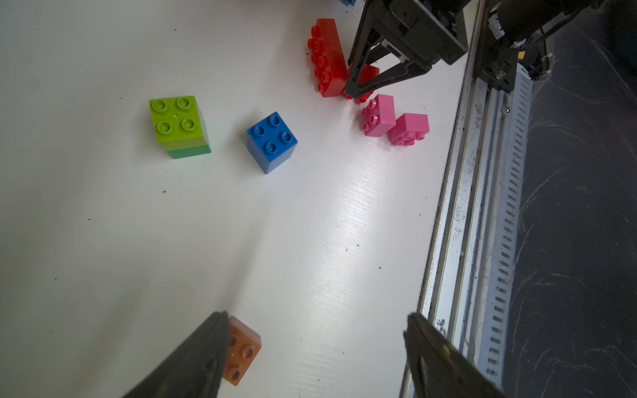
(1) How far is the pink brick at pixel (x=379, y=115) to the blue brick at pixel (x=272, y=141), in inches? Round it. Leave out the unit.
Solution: 5
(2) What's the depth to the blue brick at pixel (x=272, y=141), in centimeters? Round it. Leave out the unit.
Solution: 19
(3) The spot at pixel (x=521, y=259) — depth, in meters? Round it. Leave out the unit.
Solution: 0.30
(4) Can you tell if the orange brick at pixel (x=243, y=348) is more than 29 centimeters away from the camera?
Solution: No.
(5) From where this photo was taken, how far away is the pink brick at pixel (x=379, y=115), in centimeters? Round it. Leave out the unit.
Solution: 24
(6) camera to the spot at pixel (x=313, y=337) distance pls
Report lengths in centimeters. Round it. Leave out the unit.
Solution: 21
